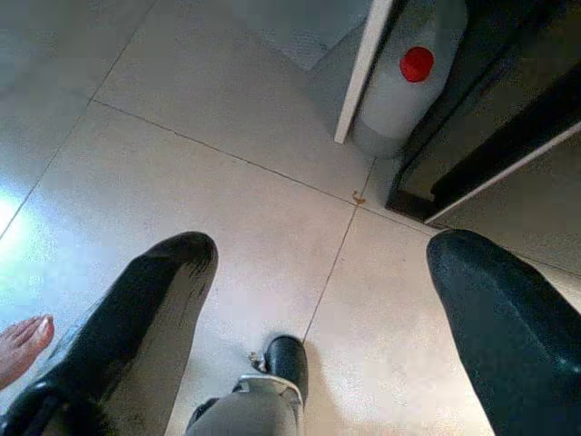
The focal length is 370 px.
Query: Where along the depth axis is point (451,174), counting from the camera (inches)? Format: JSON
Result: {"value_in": 20.7}
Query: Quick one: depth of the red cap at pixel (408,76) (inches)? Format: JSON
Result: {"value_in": 19.8}
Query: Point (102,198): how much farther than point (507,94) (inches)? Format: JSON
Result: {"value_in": 12.9}
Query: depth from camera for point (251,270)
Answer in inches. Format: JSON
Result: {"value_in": 25.4}
